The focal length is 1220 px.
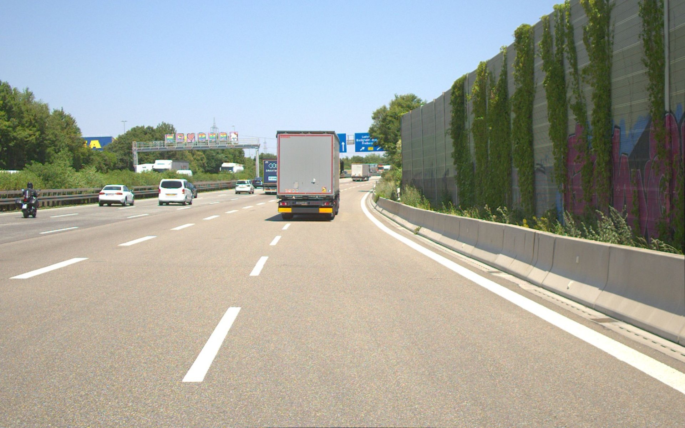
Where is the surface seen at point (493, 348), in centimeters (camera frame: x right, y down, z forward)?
(149, 134, 1188)

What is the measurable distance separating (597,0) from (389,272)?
24.1 feet

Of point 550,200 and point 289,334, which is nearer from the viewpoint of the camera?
point 289,334

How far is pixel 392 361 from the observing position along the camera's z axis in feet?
36.0

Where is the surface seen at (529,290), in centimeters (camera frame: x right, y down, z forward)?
(289, 122, 1866)

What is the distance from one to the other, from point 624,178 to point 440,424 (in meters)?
15.9

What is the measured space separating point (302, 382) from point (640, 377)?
2801mm

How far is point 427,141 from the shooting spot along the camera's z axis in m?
61.7

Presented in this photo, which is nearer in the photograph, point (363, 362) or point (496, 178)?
point (363, 362)

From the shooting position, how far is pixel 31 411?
8487 millimetres

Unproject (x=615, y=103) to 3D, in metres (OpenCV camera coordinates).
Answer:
(5.23, -2.01, 23.25)

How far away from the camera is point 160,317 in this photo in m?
14.7

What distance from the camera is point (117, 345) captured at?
12021mm

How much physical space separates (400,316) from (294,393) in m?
5.79

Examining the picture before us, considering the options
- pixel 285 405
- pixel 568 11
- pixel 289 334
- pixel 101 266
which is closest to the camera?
pixel 285 405

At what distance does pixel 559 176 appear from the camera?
2929 cm

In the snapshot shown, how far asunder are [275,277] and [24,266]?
5.89 m

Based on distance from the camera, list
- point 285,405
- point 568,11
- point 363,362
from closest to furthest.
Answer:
point 285,405 → point 363,362 → point 568,11

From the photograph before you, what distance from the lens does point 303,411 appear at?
8546 mm

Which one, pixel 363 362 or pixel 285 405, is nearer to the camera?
pixel 285 405

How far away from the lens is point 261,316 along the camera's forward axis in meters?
14.8

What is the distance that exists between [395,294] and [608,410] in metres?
9.42

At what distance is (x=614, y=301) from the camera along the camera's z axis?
15151 millimetres
